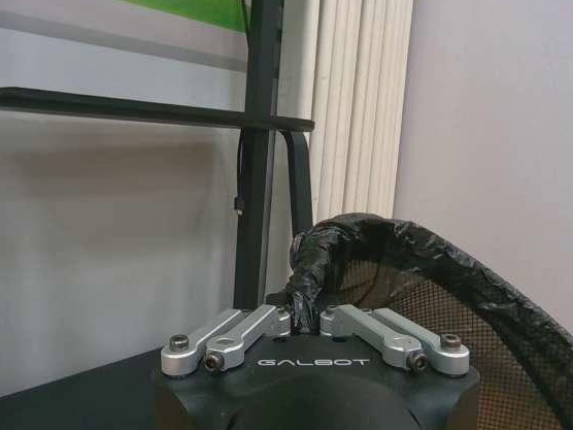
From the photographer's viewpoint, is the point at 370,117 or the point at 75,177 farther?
the point at 370,117

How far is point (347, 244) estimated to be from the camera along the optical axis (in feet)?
0.898

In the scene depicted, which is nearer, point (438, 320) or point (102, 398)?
point (438, 320)

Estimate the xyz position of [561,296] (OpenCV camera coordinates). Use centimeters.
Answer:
(59.4, 17.6, 88.4)

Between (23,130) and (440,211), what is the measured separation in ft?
3.096

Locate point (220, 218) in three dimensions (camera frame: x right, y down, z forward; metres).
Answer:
(-0.156, 0.007, 0.951)

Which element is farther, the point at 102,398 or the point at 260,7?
the point at 260,7

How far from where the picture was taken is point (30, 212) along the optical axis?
0.689m

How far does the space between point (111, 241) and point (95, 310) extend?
0.463 feet

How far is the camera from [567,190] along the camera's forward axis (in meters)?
0.858

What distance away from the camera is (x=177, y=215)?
877mm

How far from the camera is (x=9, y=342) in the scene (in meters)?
0.704

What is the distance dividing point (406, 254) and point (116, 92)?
2.162ft

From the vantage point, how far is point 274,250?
96.4 centimetres

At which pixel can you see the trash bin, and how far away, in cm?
[443,296], 29.5 cm

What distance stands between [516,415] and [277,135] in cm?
74.1

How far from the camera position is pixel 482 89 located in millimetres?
962

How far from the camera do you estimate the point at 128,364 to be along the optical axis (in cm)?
80.2
